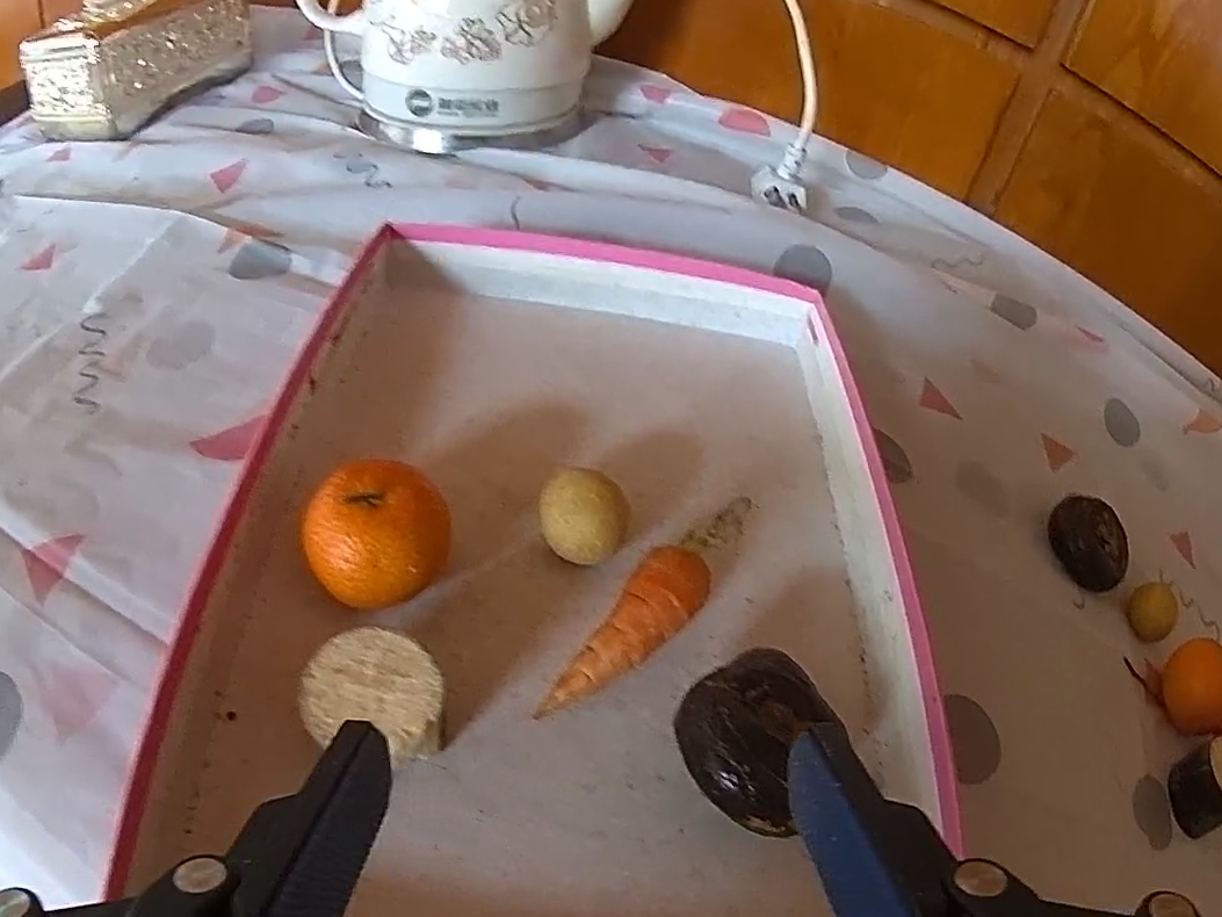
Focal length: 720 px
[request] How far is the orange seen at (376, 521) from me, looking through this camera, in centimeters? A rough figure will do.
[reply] Looks like 17 centimeters.
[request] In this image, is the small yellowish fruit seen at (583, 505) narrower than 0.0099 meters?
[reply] No.
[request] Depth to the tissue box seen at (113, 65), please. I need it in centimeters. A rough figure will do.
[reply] It's 33 centimeters away.
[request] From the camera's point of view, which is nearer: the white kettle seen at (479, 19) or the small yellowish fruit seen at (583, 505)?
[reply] Closer: the small yellowish fruit
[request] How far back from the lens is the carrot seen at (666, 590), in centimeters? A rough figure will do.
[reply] About 19 centimeters from the camera.
